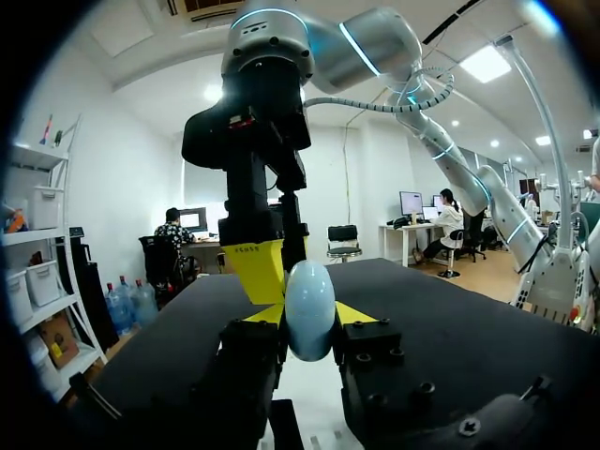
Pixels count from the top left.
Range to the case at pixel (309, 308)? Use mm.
87 millimetres.
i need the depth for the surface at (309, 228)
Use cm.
289.8 centimetres.
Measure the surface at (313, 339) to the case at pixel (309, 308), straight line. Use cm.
1.7 centimetres.
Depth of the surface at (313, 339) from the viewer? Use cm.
8.6 centimetres.
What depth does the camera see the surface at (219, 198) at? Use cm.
267.6 centimetres.
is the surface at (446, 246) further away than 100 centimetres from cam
Yes.
